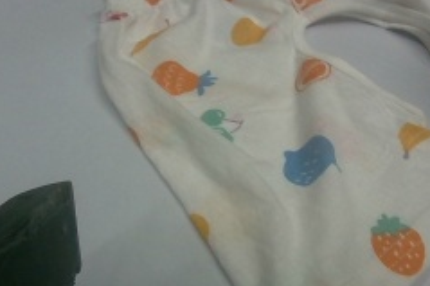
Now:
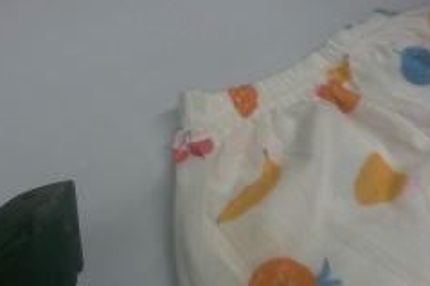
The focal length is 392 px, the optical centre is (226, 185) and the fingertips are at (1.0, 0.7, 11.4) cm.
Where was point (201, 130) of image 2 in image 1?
[119, 9]
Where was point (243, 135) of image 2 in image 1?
[151, 15]
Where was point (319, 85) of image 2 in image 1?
out of view
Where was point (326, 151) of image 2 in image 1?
[209, 16]
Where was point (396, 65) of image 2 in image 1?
out of view
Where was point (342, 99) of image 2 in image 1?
out of view
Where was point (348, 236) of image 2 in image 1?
[226, 58]
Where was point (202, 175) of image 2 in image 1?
[119, 29]
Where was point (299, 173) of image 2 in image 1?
[189, 28]
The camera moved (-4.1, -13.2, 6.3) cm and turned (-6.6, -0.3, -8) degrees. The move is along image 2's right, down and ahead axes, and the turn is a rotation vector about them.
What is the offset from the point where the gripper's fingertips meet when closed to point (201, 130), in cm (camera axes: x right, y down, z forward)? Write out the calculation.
Match in image 1: (119, 9)
Lens distortion: small
Corrected for the turn = (119, 9) rotated by (6.6, 0.3, 8) degrees = (145, -62)
Shift in y = -62 − 130 = -192 px
Pixels from centre = -62 − 185 = -247 px
Depth = (focal length × move down − pixels from centre × move ahead) / shift = (392 × (-13.2) − (-247) × 6.3) / (-192) = (-5174.4 − (-1556.1)) / (-192) = -3618.3 / (-192) = 18.8 cm
Right of the camera = (x − centre x) × depth / focal length = (201 − 226) × 18.8 / 392 = -1.2 cm
Down from the camera = (y − centre y) × depth / focal length = (130 − 185) × 18.8 / 392 = -2.6 cm
Offset = (right, down, depth) − fingertips = (-1.2, -2.6, 18.8) − (1.0, 0.7, 11.4) = (-2.2, -3.3, 7.4) cm
Between the fingers? no
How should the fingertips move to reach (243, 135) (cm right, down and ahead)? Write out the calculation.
Match in image 1: (151, 15)
Lens distortion: small
Corrected for the turn = (151, 15) rotated by (6.6, 0.3, 8) degrees = (178, -51)
Shift in y = -51 − 135 = -186 px
Pixels from centre = -51 − 185 = -236 px
Depth = (focal length × move down − pixels from centre × move ahead) / shift = (392 × (-13.2) − (-236) × 6.3) / (-186) = (-5174.4 − (-1486.8)) / (-186) = -3687.6 / (-186) = 19.8 cm
Right of the camera = (x − centre x) × depth / focal length = (243 − 226) × 19.8 / 392 = 0.9 cm
Down from the camera = (y − centre y) × depth / focal length = (135 − 185) × 19.8 / 392 = -2.5 cm
Offset = (right, down, depth) − fingertips = (0.9, -2.5, 19.8) − (1.0, 0.7, 11.4) = (-0.1, -3.2, 8.4) cm
Between the fingers? no
